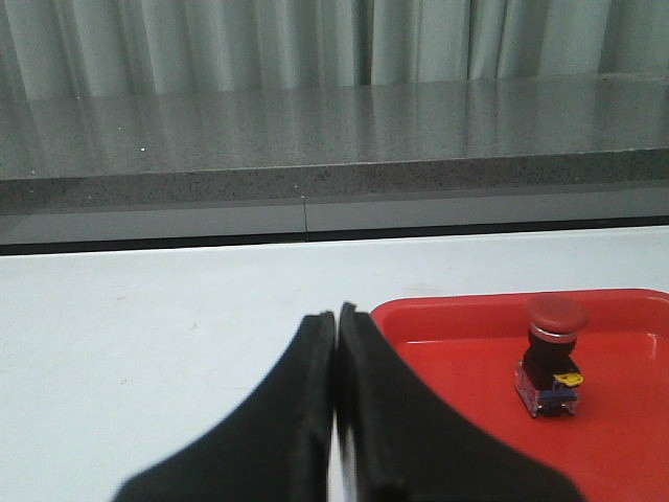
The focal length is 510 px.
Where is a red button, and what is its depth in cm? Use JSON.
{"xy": [554, 313], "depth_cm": 33.2}
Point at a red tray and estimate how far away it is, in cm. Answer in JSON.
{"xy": [463, 344], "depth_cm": 42.8}
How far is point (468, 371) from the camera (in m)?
0.397
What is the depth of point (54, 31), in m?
1.089
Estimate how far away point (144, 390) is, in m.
0.397
